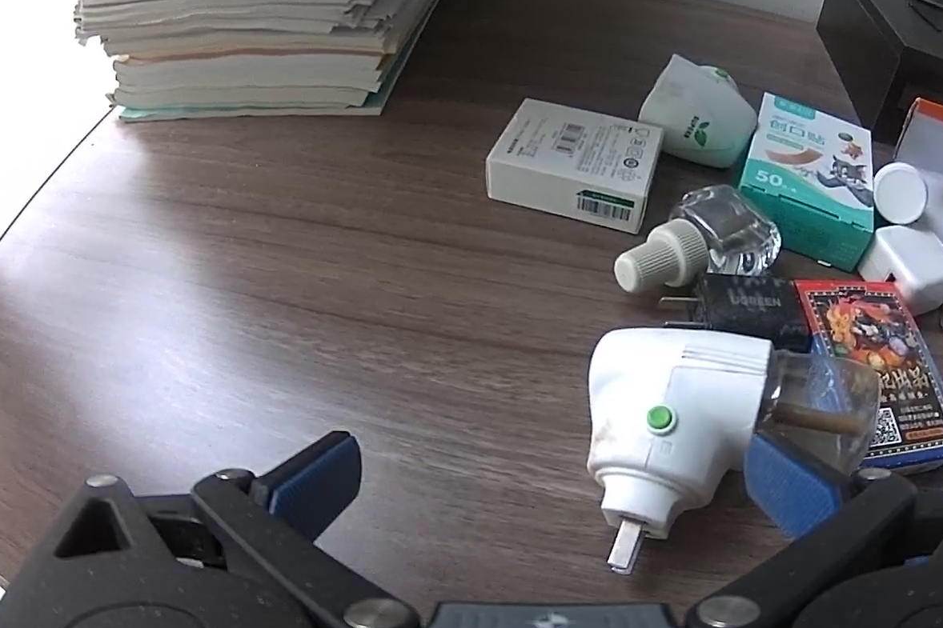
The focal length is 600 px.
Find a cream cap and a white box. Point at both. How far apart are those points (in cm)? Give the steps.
Cream cap: at (696, 243), depth ≈ 24.1 cm
White box: at (571, 164), depth ≈ 26.9 cm
Difference in the image plane ≈ 6.4 cm
Depth difference = 26.9 − 24.1 = 2.8 cm
Total distance = √(difference in the image plane² + depth difference²) = √(6.4² + 2.8²) = 7.0 cm
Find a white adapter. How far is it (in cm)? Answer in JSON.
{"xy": [908, 264], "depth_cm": 24.4}
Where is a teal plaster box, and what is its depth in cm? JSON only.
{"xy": [808, 181], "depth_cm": 26.9}
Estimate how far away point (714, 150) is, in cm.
29.7
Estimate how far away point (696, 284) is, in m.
0.24
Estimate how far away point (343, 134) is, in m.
0.32
